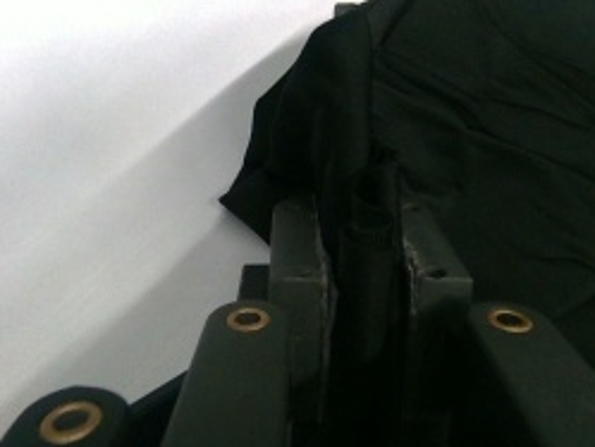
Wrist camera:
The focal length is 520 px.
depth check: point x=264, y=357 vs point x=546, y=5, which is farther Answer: point x=546, y=5
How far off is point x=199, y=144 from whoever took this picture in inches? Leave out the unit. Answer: 5.0
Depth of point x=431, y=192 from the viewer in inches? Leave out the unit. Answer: 4.0
